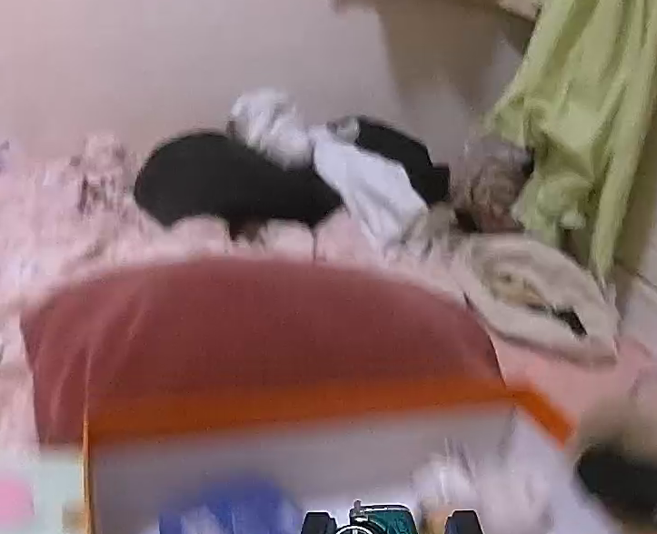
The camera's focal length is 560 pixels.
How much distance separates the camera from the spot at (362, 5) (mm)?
Around 1286 millimeters.

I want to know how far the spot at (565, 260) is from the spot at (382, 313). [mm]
Around 682 millimeters.

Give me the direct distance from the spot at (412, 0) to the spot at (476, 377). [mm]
Around 1192 millimeters.

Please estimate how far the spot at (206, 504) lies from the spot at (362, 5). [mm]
Around 1301 millimeters.

